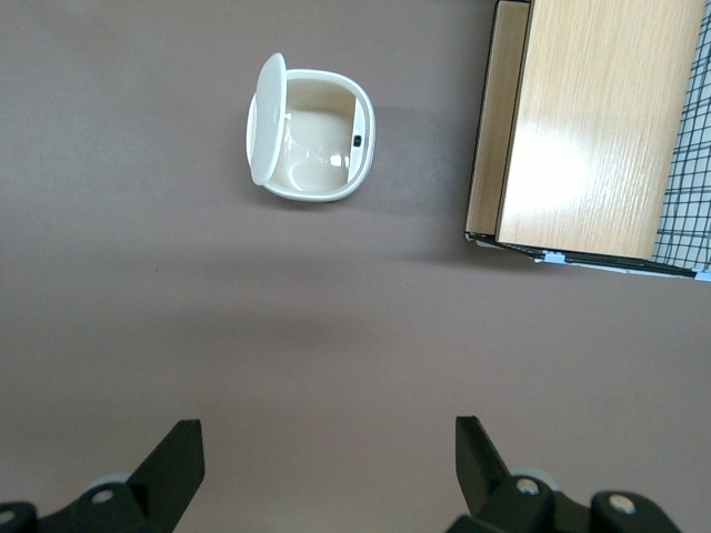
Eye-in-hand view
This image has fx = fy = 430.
The width of the trash can is 0.134m.
Between the wooden-topped box and the trash can, the one that lies farther from the camera is the trash can.
